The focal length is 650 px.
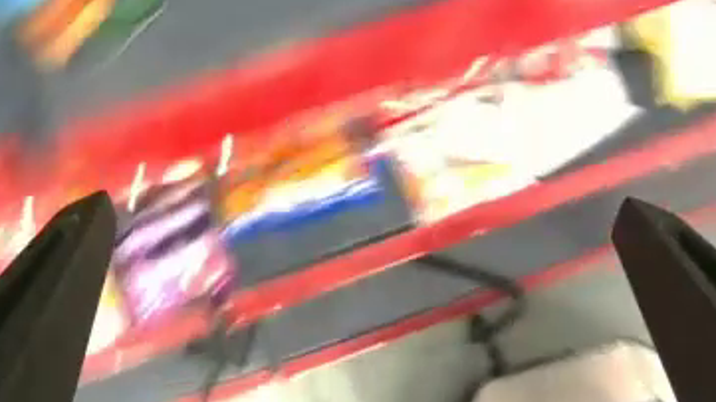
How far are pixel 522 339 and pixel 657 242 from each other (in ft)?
3.58

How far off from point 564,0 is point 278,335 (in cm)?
85.0

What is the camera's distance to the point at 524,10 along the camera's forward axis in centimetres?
31.4

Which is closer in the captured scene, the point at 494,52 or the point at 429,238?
the point at 494,52

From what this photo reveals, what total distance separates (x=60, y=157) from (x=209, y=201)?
40.2 centimetres

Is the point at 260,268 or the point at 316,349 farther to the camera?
the point at 316,349

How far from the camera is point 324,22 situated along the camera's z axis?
0.30 meters

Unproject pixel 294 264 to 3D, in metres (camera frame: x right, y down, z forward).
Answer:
(-0.067, 0.068, 0.679)

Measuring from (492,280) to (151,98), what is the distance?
0.91 m

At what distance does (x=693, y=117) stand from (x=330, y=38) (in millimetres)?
592

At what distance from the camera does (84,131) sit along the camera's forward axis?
28.0 centimetres

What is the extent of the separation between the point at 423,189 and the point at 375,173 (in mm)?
53

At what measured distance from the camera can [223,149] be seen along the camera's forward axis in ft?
1.02

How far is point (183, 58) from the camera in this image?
0.956 feet

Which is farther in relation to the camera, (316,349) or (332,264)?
(316,349)

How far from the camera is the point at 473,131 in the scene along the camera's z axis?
27.62 inches

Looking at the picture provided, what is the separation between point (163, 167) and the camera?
306 mm

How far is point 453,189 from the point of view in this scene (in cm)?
70.2

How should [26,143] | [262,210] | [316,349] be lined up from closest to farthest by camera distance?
[26,143]
[262,210]
[316,349]

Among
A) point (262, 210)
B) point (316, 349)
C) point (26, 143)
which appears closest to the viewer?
point (26, 143)

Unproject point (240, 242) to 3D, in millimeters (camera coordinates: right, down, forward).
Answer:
(-124, 45, 680)

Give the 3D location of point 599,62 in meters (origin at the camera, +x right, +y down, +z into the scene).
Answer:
(0.259, -0.148, 0.729)

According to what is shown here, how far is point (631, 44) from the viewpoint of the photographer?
0.78m
